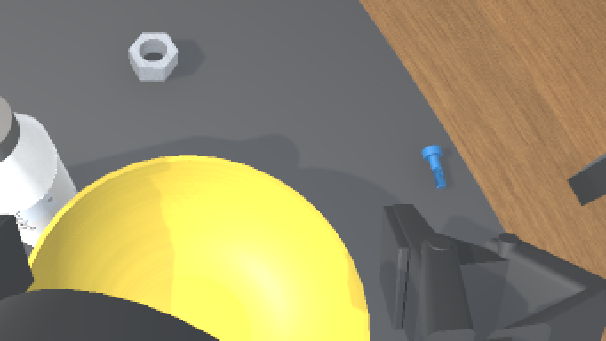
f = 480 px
- the nut seen at [153, 47] range from camera (mm): 346
- the bolt seen at [434, 164] distance from viewpoint (mm): 361
- the bottle seen at [11, 164] camera distance (mm): 194
- the bottle seen at [11, 164] to the bolt seen at [434, 164] straight line (mm): 288
- the surface at [198, 263] / the bowl seen at [210, 254] distance (mm): 10
